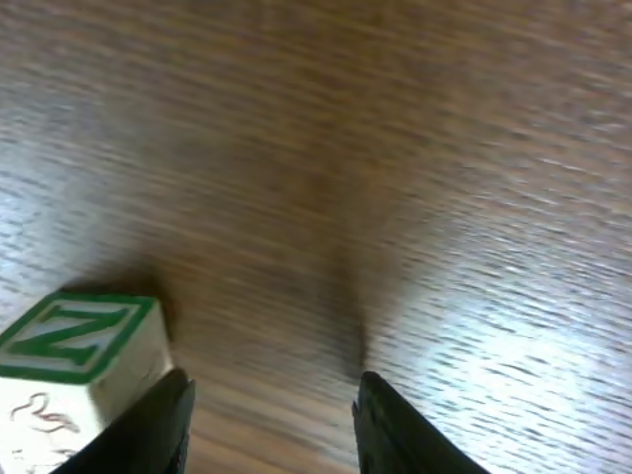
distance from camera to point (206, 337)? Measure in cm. ~10.1 cm
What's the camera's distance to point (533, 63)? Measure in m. ~0.072 m
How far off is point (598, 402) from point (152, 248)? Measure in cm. ~10.3 cm
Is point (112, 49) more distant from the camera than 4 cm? Yes
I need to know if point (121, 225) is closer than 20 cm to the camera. Yes
